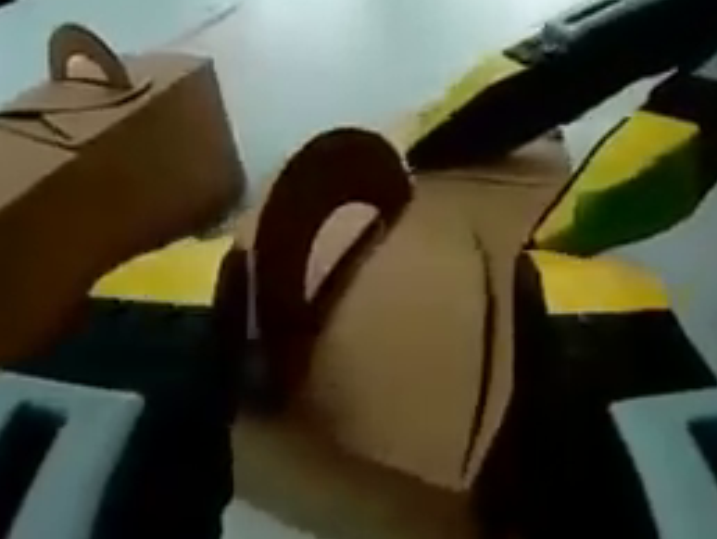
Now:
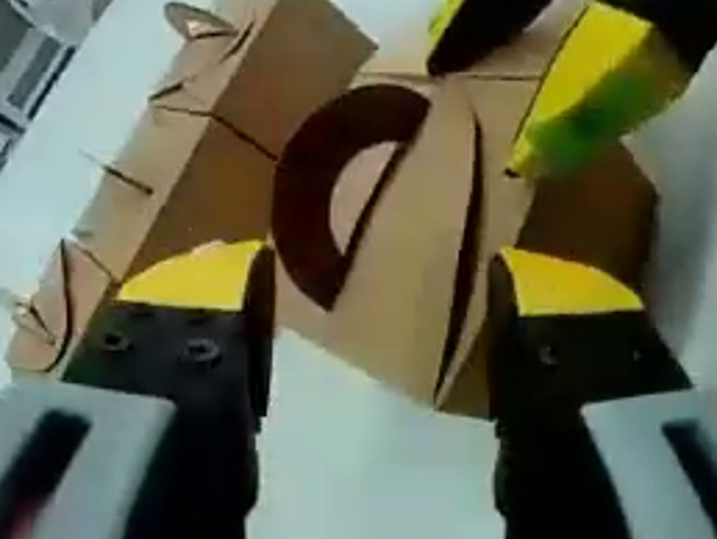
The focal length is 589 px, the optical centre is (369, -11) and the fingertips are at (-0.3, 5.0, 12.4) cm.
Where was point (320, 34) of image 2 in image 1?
[210, 129]
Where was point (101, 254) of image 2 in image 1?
out of view
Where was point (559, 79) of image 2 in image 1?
[606, 162]
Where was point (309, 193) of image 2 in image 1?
[300, 217]
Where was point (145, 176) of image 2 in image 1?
out of view
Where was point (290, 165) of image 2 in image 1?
[285, 183]
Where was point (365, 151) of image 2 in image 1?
[354, 204]
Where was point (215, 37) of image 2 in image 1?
[95, 85]
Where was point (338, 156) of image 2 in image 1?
[334, 194]
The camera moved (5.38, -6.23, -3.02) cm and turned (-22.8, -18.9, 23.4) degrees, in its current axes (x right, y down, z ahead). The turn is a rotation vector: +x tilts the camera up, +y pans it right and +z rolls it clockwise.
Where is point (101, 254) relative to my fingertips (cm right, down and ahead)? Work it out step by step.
In image 1: out of view, so can't triangulate
Depth ≈ 25.6 cm
Right of the camera ≈ -13.7 cm
Down from the camera ≈ 13.5 cm
Offset = (right, down, depth) − fingertips = (-13.7, 13.5, 25.6) − (-0.3, 5.0, 12.4) = (-13.4, 8.5, 13.2) cm
Would closing now pinch that exact spot? no
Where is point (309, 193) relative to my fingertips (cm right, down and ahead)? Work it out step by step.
In image 1: (300, 217)
Lens distortion: small
Corrected for the turn = (300, 217) rotated by (22.8, 18.9, -23.4) degrees = (539, -52)
Disparity in y = -52 − 193 = -245 px
Pixels from centre = -52 − (-11) = -41 px
Depth = (focal length × move down − pixels from centre × move ahead) ÷ disparity = (589 × (-6.23) − (-41) × (-3.02)) ÷ (-245) = (-3669.47 − 123.82) ÷ (-245) = -3793.29 ÷ (-245) = 15.5 cm
Right of the camera ≈ -1.6 cm
Down from the camera ≈ 5.6 cm
Offset = (right, down, depth) − fingertips = (-1.6, 5.6, 15.5) − (-0.3, 5.0, 12.4) = (-1.3, 0.6, 3.1) cm
Would closing now pinch that exact spot? no
